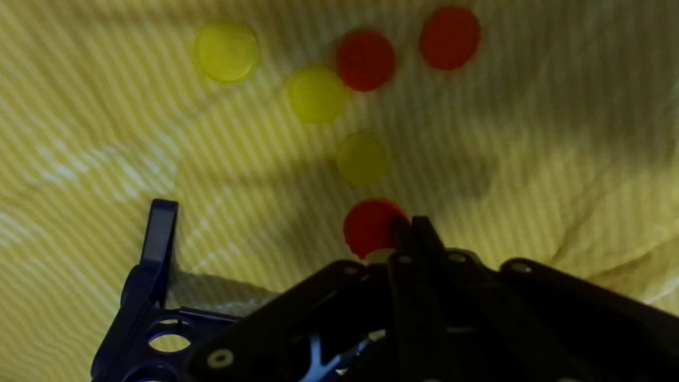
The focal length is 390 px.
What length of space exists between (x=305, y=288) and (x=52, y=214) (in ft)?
0.678

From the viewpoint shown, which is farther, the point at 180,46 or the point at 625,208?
the point at 625,208

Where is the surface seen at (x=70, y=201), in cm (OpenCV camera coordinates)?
(-16.3, 0.5, 23.3)

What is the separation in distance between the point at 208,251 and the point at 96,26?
14.2 cm

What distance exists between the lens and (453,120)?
0.765 feet

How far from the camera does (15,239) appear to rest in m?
0.240

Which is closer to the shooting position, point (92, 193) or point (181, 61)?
point (181, 61)

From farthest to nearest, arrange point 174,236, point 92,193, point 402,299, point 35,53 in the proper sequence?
point 174,236
point 92,193
point 35,53
point 402,299

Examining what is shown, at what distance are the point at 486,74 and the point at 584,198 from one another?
4.08 inches

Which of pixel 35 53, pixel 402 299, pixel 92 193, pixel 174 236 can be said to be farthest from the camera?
pixel 174 236

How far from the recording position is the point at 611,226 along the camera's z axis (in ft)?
0.809

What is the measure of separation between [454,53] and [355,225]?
0.113 m

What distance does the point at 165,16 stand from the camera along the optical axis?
19.2cm

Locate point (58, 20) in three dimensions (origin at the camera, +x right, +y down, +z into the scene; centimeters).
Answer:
(-13.7, -8.4, 18.8)

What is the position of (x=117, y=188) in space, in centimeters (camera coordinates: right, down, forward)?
(-13.5, -0.3, 23.3)

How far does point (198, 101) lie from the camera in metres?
0.211

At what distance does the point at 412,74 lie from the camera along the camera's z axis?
0.218m

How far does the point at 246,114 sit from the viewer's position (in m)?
0.220

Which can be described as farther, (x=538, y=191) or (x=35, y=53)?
(x=538, y=191)

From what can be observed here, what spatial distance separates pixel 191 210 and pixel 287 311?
168 mm

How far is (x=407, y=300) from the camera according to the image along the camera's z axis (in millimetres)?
98

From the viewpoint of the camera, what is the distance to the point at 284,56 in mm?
205
